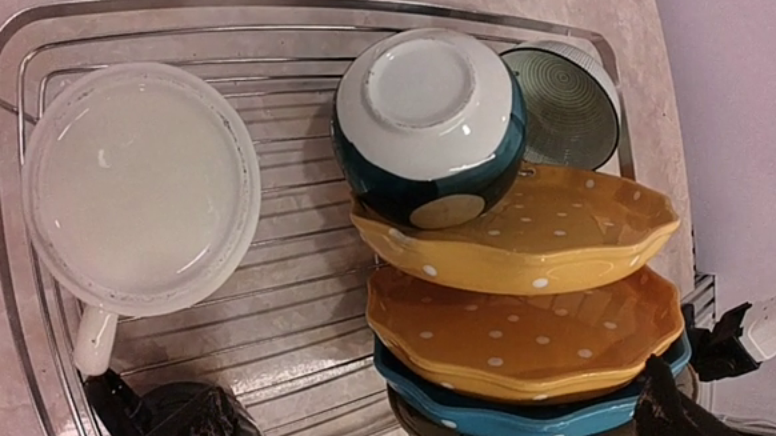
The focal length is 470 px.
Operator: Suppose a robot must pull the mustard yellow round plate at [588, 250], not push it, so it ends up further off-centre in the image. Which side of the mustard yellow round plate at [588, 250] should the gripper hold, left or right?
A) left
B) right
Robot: B) right
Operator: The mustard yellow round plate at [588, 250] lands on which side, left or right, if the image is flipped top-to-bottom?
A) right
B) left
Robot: A) right
